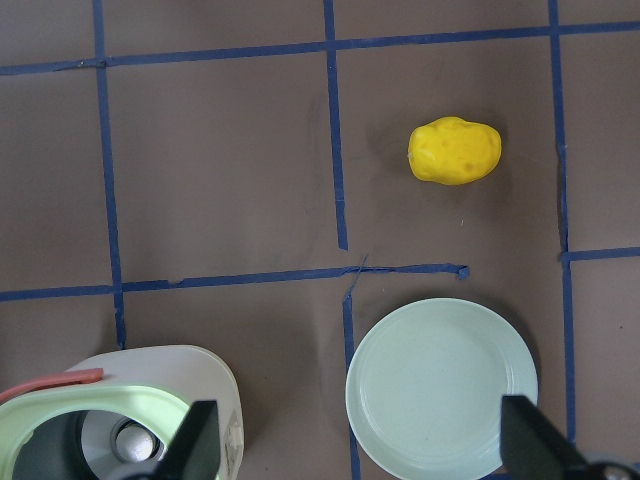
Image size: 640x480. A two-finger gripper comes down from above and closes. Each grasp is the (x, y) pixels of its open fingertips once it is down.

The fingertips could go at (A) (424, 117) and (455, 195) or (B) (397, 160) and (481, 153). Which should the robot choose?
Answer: A

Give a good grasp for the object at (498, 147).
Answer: [[439, 195], [461, 111]]

